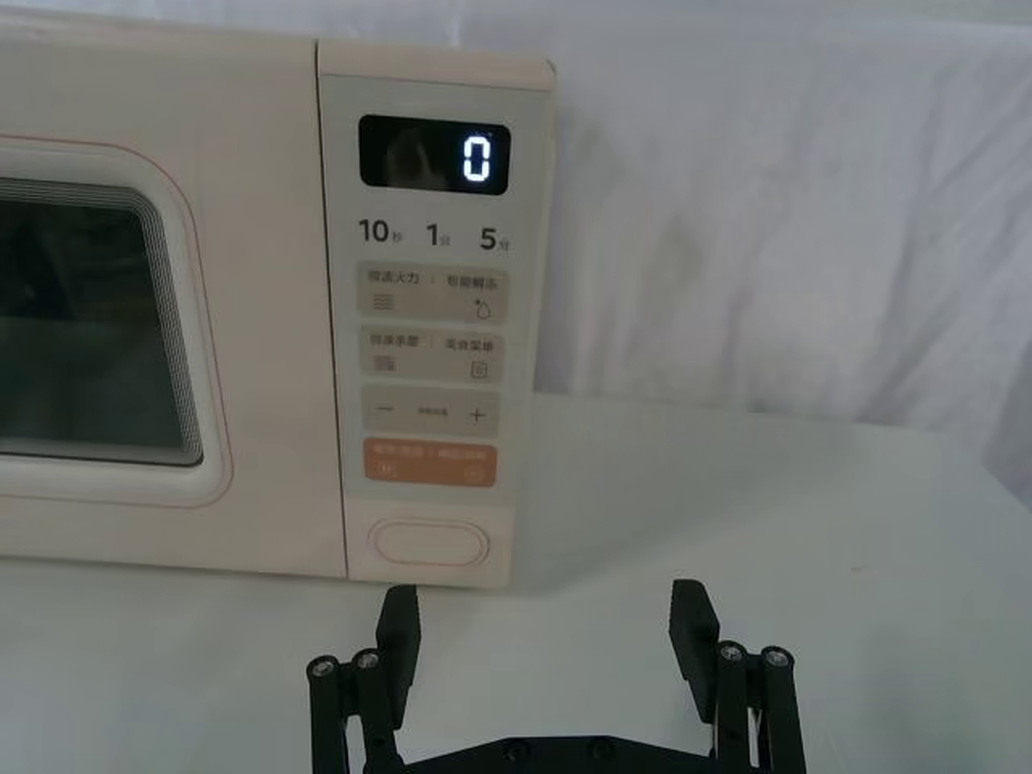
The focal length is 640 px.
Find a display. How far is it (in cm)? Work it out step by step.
Location: (434, 157)
Edges: (360, 149), (507, 161)
Apparent size = √((507 − 360)² + (161 − 149)²) = 147 px
True size ≈ 5.7 cm
Distance from the camera = focal length × true size / apparent size = 640 × 5.7 / 147 = 24.8 cm
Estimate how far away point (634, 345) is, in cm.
62.1
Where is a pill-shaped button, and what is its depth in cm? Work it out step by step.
Location: (428, 544)
Edges: (371, 542), (489, 542)
Apparent size = 489 − 371 = 118 px
True size ≈ 6.4 cm
Distance from the camera = focal length × true size / apparent size = 640 × 6.4 / 118 = 34.7 cm
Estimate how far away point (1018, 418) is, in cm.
62.8
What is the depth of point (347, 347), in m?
0.29
